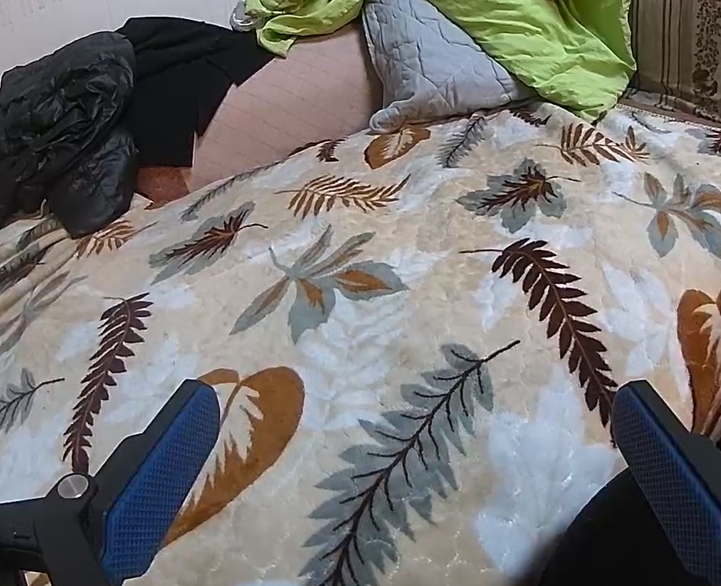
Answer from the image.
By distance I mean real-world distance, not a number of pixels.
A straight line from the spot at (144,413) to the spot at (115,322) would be 149 mm long.
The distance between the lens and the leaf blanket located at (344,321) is 370 mm.
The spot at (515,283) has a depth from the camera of 358 mm.
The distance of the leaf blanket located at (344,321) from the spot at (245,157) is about 517 mm.
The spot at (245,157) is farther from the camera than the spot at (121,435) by 476 mm.
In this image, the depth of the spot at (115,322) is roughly 428 mm.
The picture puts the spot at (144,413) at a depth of 320 mm.
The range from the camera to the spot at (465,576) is 199 mm.
